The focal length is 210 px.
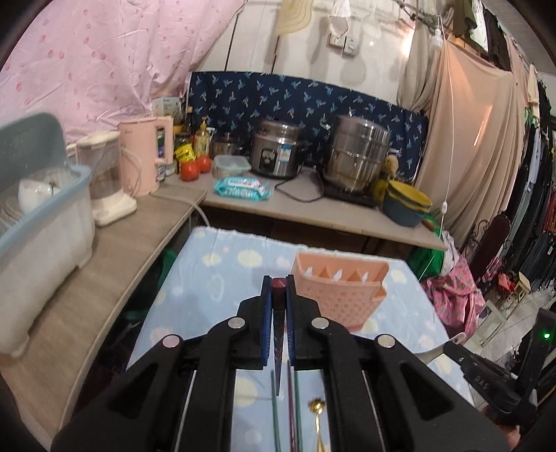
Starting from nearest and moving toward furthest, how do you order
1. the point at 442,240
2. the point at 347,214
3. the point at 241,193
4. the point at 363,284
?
1. the point at 363,284
2. the point at 241,193
3. the point at 347,214
4. the point at 442,240

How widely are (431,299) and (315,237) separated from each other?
736 millimetres

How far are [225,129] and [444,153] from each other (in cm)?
132.4

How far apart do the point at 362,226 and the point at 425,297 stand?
348 mm

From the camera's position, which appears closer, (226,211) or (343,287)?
(343,287)

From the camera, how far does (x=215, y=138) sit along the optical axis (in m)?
1.060

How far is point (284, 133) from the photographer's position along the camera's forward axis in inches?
34.48

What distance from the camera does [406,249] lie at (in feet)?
2.939

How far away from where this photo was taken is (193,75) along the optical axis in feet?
3.099

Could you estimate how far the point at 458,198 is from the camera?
40.29 inches

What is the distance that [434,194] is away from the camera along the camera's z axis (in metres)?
1.058

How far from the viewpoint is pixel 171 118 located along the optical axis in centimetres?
52.2

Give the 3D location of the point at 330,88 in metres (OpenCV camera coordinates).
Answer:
(0.281, -0.741, 0.962)

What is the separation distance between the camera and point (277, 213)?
0.705 m

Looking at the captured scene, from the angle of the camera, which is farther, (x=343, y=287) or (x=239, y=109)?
(x=239, y=109)

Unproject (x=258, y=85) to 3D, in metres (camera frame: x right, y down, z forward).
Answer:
(-0.109, -0.764, 0.979)

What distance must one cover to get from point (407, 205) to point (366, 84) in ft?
2.696
